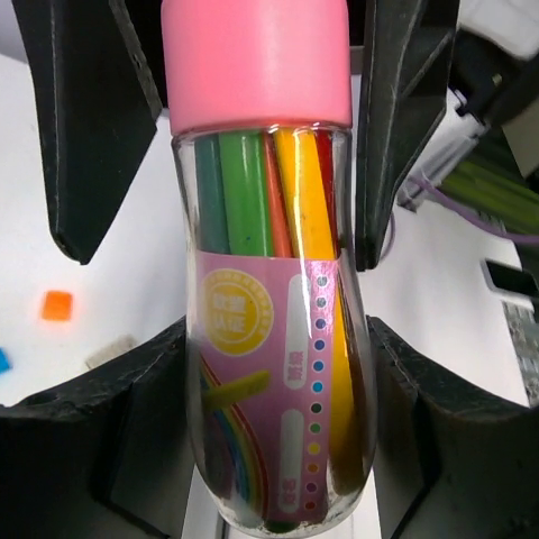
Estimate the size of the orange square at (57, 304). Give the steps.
Actual size ≈ 3.3 cm
Endpoints: (57, 291), (57, 320)
Apparent size = 320 - 291 = 29 px
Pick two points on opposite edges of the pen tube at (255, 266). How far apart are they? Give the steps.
Actual size ≈ 3.8 cm
Endpoints: (187, 271), (347, 261)
Apparent size = sqrt((347 - 187)^2 + (271 - 261)^2) = 160 px
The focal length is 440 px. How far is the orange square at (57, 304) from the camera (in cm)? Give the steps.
Distance from the camera = focal length * actual size / apparent size = 440 * 3.3 / 29 = 50.1 cm
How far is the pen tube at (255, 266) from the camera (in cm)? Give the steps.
Distance from the camera = focal length * actual size / apparent size = 440 * 3.8 / 160 = 10.4 cm
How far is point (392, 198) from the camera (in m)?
0.103
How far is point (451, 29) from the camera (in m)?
0.132
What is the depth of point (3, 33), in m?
0.662
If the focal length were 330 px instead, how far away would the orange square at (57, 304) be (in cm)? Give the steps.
Distance from the camera = focal length * actual size / apparent size = 330 * 3.3 / 29 = 37.6 cm
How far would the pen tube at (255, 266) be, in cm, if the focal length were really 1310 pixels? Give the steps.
Distance from the camera = focal length * actual size / apparent size = 1310 * 3.8 / 160 = 31.1 cm
